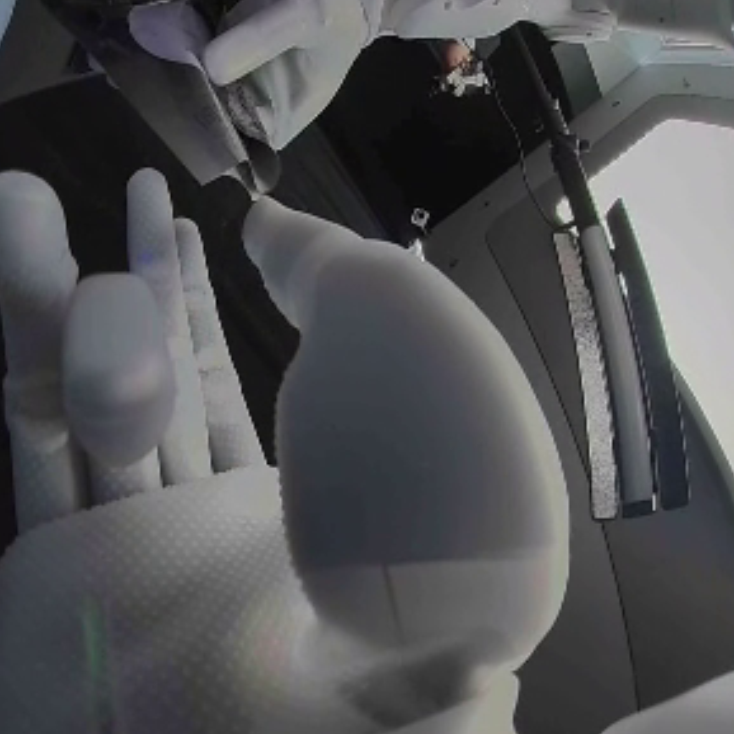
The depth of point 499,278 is 222.4 cm.
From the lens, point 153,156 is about 81.3 cm away.
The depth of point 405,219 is 314.9 cm.
